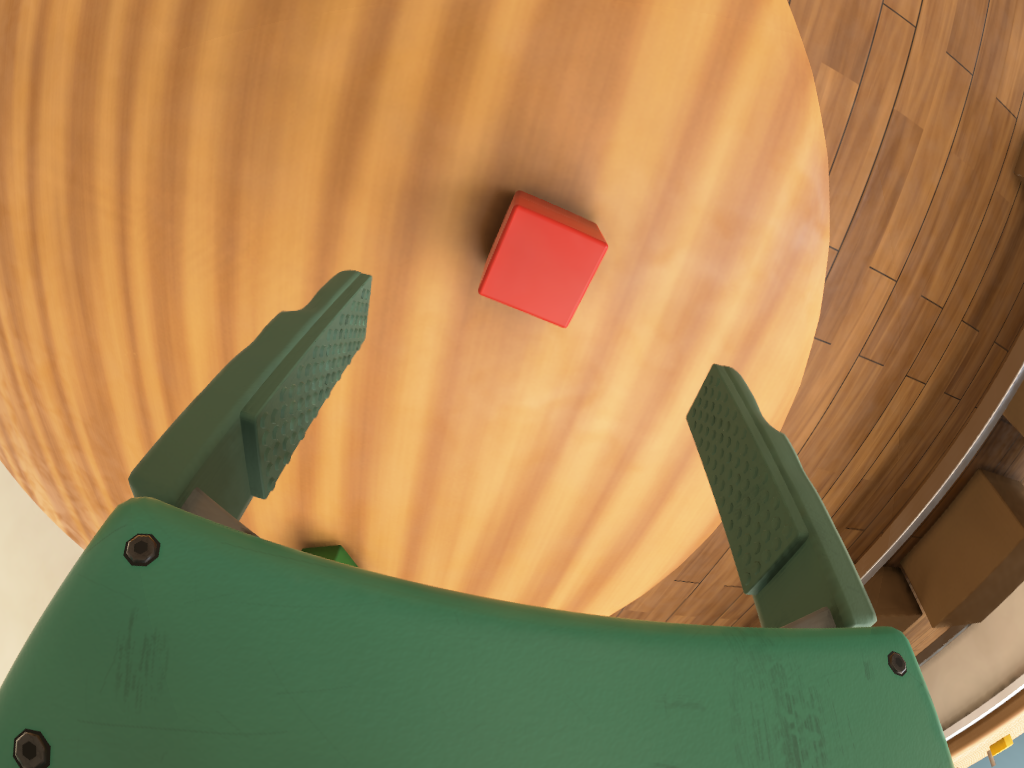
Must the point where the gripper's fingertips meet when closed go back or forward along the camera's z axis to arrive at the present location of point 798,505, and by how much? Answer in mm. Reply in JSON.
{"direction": "back", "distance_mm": 53}

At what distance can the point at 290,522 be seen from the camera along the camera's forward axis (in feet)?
1.167

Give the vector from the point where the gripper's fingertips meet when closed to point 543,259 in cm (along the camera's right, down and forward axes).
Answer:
(0.4, -4.0, 5.0)

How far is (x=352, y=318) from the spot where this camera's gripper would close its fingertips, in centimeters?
5.5

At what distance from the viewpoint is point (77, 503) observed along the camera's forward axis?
39.3 cm

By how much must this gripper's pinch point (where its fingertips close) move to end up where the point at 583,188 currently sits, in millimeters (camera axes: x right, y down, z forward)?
(24, -80, 69)

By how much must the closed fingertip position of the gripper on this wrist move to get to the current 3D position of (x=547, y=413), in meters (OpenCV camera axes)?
(0.012, 0.027, 0.137)

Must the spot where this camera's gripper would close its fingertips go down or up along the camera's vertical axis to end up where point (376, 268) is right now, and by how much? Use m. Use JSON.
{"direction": "up", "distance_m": 0.049}

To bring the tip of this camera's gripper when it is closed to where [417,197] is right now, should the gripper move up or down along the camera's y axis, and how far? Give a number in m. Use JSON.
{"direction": "up", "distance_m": 0.079}

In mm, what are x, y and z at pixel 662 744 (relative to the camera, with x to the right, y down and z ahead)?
(14, 34, 36)

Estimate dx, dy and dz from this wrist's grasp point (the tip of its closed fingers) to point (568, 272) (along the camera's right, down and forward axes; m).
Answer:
(0.015, -0.036, 0.052)

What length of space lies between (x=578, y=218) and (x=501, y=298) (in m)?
0.053

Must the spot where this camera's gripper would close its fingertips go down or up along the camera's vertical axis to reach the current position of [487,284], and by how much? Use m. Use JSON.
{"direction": "up", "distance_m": 0.031}

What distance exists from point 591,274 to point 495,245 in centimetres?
4.2

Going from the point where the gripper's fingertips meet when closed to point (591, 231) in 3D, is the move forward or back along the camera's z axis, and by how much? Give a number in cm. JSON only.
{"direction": "forward", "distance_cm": 5.4}

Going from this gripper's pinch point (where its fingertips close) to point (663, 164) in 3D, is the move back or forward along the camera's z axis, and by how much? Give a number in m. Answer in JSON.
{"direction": "forward", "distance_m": 0.059}

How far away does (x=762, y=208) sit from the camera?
0.211 m

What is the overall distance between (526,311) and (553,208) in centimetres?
4.9

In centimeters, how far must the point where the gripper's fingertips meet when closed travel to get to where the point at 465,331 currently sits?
11.8

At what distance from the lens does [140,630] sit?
3.2 centimetres
